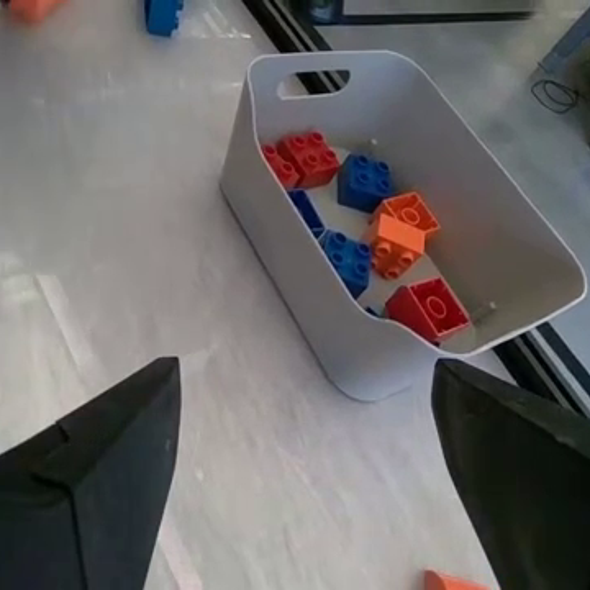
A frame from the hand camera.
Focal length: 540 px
Only counting the approach direction, the small white bin seen at <507, 264> is forward of the fingertip plane by 219 mm.
Only counting the approach direction, the red block seen at <423, 305> is forward of the fingertip plane by 170 mm.
Laterally, the small white bin seen at <507, 264> lies away from the gripper tips by 146 mm to the right.
To grasp the red block seen at <423, 305>, the jaws have to slide right.
